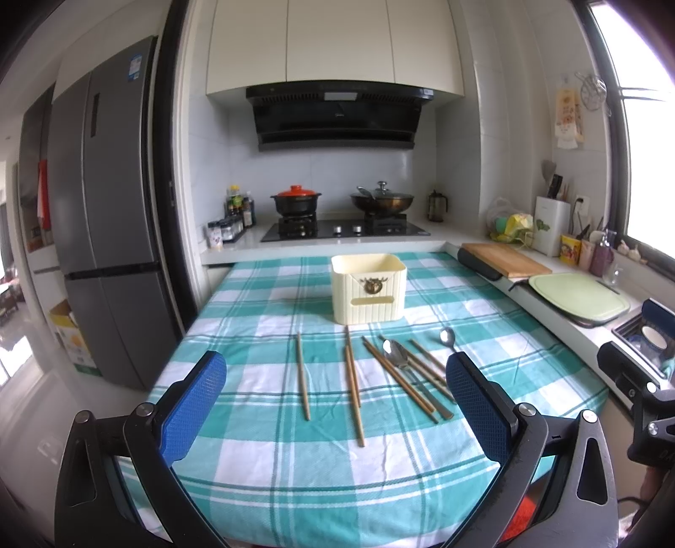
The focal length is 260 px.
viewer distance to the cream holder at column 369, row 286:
55.0 centimetres
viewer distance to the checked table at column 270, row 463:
26.8 centimetres
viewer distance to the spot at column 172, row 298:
95.2 centimetres
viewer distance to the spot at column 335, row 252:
101.3 centimetres
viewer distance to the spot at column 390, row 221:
122.7 centimetres
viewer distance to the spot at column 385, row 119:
119.1 centimetres
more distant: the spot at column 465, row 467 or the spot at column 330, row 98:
the spot at column 330, row 98
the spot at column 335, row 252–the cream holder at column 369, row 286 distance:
48.3 centimetres
